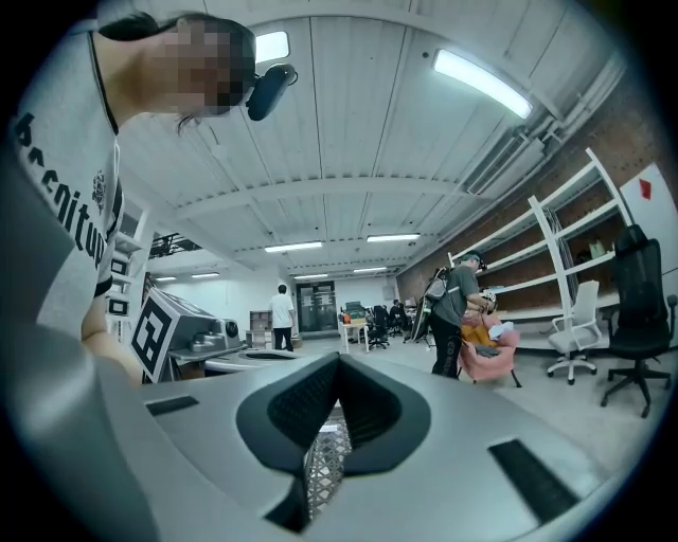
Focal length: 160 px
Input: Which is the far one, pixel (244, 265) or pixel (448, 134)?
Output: Pixel (244, 265).
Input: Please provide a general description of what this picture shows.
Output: A fisheye view past a dark two-fingered gripper shows a large indoor workspace with several people, office chairs, white shelving and a ceiling with bright lights.
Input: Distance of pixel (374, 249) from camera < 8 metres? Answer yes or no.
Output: Yes.
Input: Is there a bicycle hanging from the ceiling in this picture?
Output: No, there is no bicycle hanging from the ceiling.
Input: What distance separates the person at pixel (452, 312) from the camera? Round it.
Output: 1.1 metres.
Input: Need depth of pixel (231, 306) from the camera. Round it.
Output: 3.9 metres.
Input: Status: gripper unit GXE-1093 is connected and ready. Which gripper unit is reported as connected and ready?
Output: GXE-1093
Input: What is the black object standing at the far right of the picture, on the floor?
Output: A black office chair
